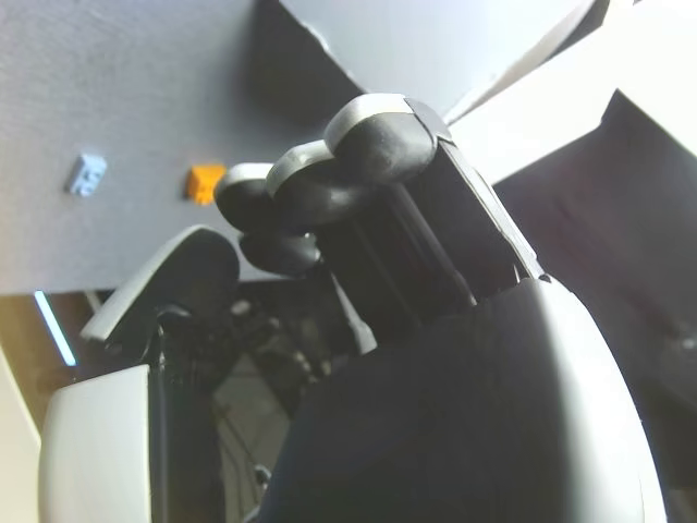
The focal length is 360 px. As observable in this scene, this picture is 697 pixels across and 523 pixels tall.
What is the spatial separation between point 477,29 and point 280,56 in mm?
183

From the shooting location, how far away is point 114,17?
8.18 inches

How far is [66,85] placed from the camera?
22.0cm

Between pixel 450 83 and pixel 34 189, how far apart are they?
303 mm

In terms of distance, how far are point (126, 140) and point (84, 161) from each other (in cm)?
3.4

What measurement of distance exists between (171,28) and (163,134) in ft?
0.28

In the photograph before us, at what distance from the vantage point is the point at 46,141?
23.9 centimetres

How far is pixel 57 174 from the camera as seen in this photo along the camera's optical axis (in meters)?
0.26

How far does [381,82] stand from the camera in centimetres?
20.7

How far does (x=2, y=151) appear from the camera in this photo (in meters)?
0.23

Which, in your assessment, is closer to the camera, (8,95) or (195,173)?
(8,95)

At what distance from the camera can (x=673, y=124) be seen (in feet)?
1.47

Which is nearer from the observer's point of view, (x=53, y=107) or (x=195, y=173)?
(x=53, y=107)

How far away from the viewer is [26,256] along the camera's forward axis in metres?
0.30

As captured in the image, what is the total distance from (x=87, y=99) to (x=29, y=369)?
17.61 inches

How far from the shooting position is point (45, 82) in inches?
8.32

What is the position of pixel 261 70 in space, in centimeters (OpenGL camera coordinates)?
(-9.3, 17.4, -30.0)

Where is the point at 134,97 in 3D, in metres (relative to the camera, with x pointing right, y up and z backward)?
(-0.170, 0.129, -0.254)

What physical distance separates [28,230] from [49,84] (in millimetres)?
134

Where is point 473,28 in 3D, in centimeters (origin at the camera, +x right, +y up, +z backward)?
(5.3, 13.2, -18.8)
